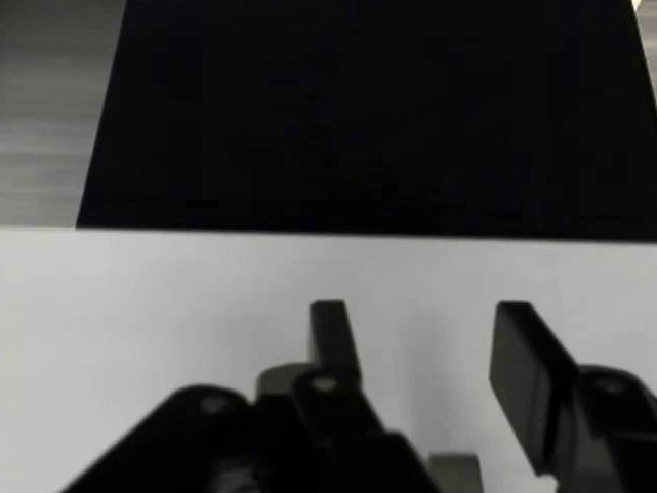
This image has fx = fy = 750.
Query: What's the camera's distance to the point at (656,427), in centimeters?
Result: 11.6 cm
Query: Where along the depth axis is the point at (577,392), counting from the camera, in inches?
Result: 5.1 in
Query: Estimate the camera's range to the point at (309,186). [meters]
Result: 0.410 m
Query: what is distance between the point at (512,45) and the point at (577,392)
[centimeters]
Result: 38.0 cm
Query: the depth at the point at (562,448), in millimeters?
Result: 137 mm
